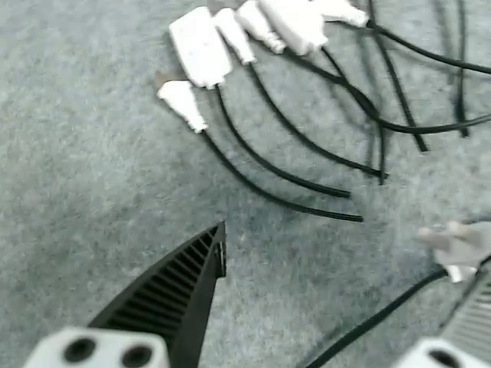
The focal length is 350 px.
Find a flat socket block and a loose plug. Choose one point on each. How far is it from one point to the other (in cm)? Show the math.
Flat socket block: at (199, 47), depth ~ 23.8 cm
Loose plug: at (183, 100), depth ~ 24.0 cm
Gap across the image ~ 3.7 cm
Depth gap = 24.0 - 23.8 = 0.2 cm
Distance = sqrt(gap across the image**2 + depth gap**2) = sqrt(3.7**2 + 0.2**2) = 3.7 cm
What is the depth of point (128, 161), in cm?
25.5
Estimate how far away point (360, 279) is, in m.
0.213
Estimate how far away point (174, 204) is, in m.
0.242
